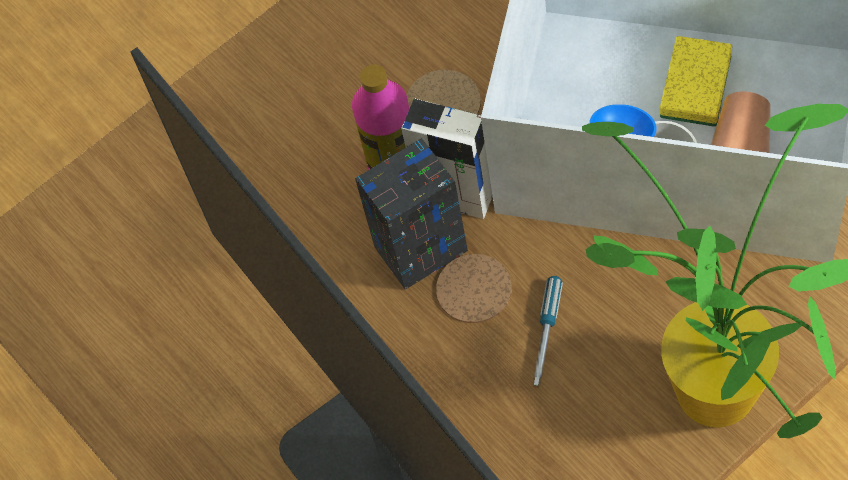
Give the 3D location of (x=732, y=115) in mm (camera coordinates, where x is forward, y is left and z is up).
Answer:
(2080, -362, 146)

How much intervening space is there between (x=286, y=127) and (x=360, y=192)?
26.0cm

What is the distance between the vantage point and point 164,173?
221.1 centimetres

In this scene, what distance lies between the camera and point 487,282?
208.9 cm

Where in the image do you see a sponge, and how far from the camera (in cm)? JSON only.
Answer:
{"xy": [696, 81], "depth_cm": 215.8}

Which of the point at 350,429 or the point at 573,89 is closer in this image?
the point at 350,429

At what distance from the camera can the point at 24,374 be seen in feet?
9.146

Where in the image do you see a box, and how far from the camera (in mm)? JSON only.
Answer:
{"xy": [454, 150], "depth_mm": 2004}

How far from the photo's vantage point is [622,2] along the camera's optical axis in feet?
7.229

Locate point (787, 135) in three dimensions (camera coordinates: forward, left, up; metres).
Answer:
(2.139, -0.438, 0.126)

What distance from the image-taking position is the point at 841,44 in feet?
7.146

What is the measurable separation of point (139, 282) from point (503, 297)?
1.450 ft

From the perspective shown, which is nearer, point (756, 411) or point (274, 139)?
point (756, 411)

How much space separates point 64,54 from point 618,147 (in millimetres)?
1425

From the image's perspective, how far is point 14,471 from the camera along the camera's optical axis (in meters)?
2.712

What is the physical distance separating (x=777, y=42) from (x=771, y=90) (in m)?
0.071

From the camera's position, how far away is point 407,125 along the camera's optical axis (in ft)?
6.570

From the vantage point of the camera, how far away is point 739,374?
169.4 cm
